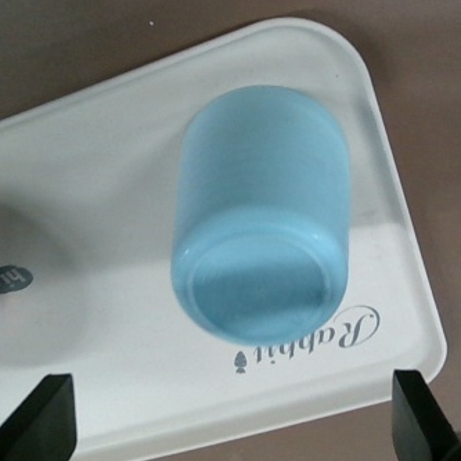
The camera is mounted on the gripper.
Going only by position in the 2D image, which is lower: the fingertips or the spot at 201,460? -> The spot at 201,460.
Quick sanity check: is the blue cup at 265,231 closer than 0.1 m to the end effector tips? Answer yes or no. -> Yes.
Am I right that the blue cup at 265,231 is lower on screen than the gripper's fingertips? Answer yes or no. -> No.
